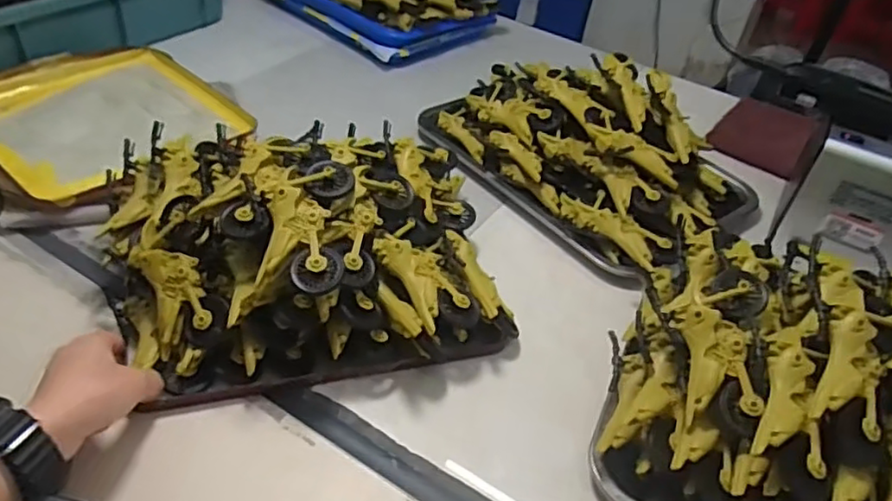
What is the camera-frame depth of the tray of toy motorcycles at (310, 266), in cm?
54.3
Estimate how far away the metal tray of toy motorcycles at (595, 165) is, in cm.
73.0
